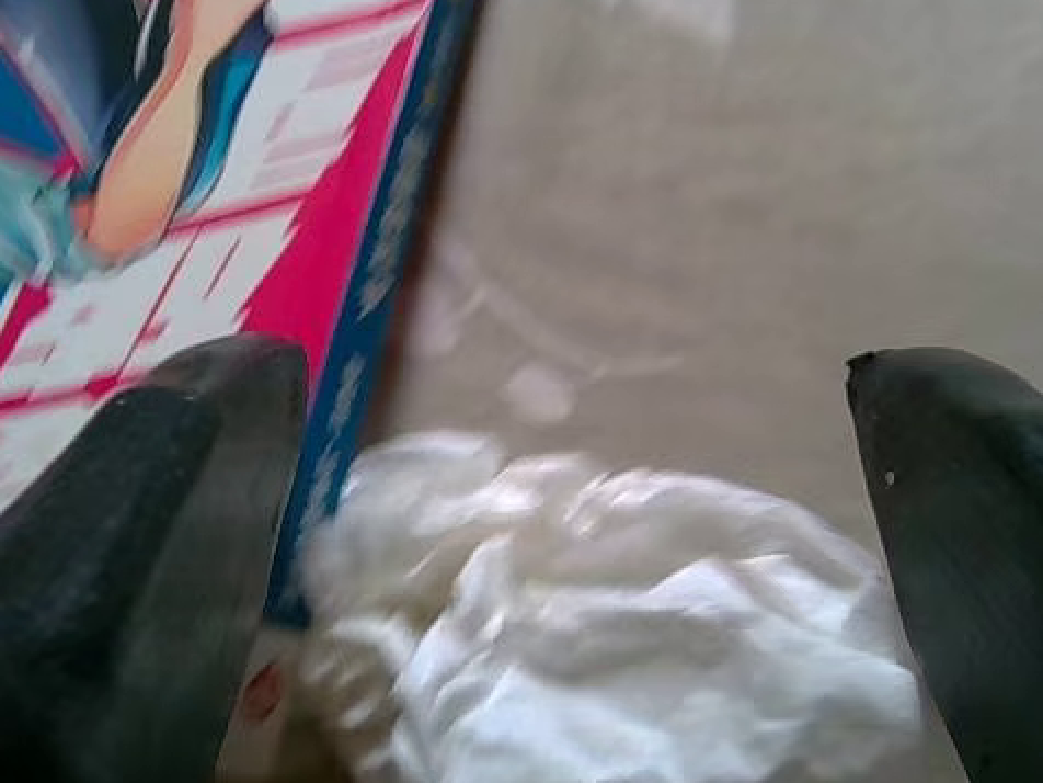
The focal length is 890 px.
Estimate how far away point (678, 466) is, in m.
0.130
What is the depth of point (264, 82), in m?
0.135
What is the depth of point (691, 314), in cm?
13.8
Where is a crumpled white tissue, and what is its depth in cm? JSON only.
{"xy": [612, 667], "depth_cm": 9.2}
